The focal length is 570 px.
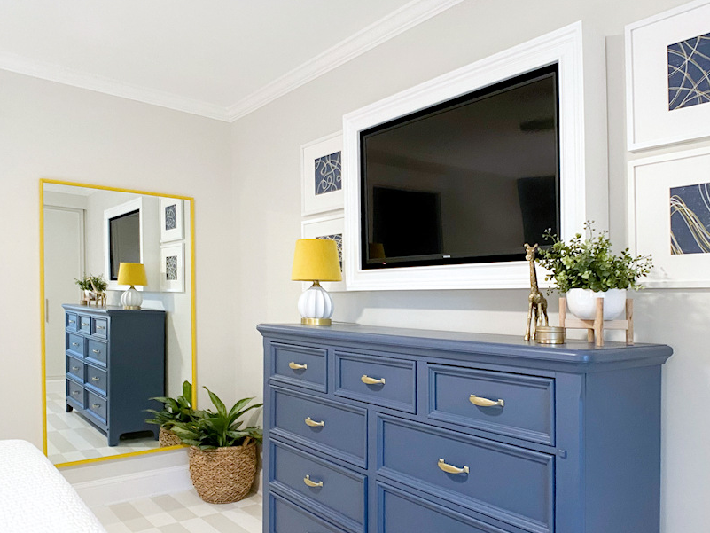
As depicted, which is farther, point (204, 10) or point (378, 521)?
point (204, 10)

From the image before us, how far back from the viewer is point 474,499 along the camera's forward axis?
1656mm

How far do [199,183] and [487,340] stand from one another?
2.83 m

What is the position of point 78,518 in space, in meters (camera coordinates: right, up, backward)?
(-0.62, -0.57, -1.29)

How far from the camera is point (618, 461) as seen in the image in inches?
59.2

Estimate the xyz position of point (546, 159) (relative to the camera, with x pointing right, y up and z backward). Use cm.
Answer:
(65, 36, -192)

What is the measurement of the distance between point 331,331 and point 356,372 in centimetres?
22

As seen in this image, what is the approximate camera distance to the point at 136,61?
3389 mm

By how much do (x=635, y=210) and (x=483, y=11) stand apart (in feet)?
3.61

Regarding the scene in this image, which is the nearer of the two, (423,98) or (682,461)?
(682,461)

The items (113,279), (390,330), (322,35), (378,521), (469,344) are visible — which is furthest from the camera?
(113,279)

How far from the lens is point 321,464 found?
2.31 metres

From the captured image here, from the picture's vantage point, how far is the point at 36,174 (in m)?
3.45

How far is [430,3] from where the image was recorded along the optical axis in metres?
2.59

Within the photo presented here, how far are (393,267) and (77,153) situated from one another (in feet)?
7.18

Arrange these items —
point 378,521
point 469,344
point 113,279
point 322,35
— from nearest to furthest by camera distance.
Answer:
point 469,344 → point 378,521 → point 322,35 → point 113,279

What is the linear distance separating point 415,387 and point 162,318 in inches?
93.4

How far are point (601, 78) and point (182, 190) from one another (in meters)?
2.86

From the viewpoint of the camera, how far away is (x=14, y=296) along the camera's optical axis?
3341mm

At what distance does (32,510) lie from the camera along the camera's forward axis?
4.38 ft

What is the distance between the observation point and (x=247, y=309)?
13.1 ft

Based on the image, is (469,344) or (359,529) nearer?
(469,344)

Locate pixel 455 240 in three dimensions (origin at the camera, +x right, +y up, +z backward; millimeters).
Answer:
(401, 98, -2262)
